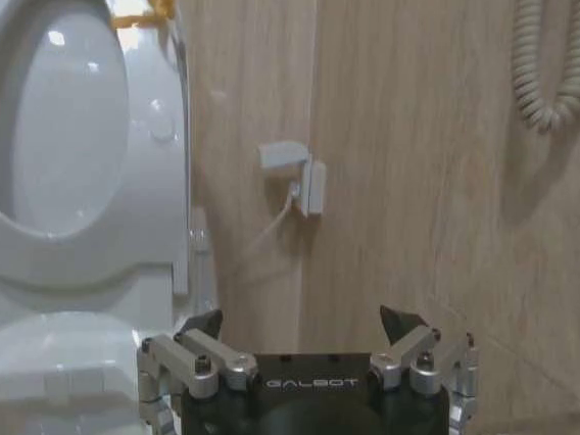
small wall box pixel ... [317, 189]
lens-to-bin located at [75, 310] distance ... bin not found
